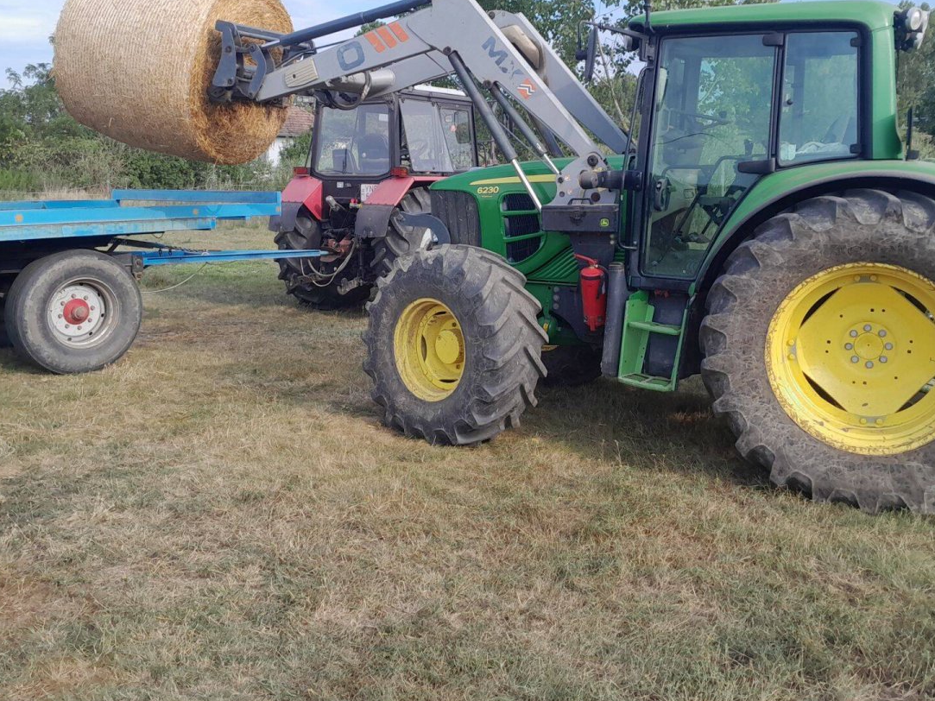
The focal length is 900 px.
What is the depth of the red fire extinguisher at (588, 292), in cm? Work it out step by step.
Edges: (586, 256), (595, 330)
True span: about 38.2 cm
Span in pixels = sqrt((595 - 586)^2 + (330 - 256)^2) = 75 px
Depth = focal length * true span / span in pixels = 900 * 38.2 / 75 = 458.4 cm
